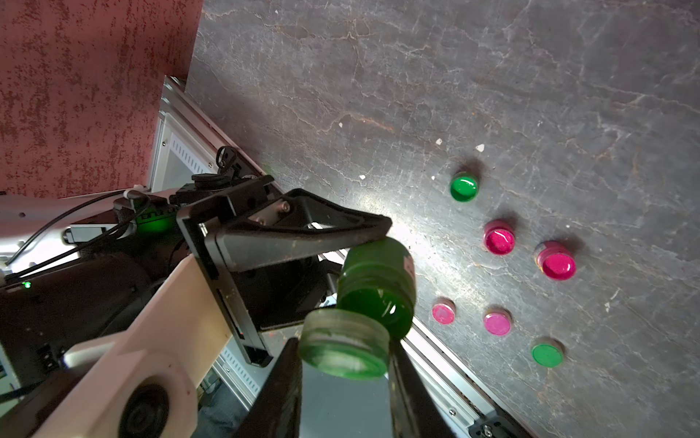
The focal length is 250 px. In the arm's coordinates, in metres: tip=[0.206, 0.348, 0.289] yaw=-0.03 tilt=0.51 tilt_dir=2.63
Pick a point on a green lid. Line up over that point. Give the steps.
Green lid: pixel (341, 339)
Spot straight below the gripper: (347, 354)
Offset right in the image ≈ 0.003 m
Offset up in the image ≈ 0.015 m
Image right, in the arm's axes = (cos(yaw), sin(yaw)) = (cos(-0.03), sin(-0.03)) = (1.000, -0.030)
Image up, in the arm's axes = (-sin(yaw), cos(yaw)) = (0.030, 1.000)
Move = offset right * image right + offset up * image up = 0.003 * (1.000, -0.030) + 0.015 * (0.030, 1.000) = (0.003, 0.015) m
New position = tip + move = (0.206, 0.348) + (0.003, 0.015) = (0.209, 0.363) m
Distance to move = sqrt(0.003^2 + 0.015^2) = 0.015 m
Lined up already (within 0.02 m)? 0.015 < 0.02, so yes
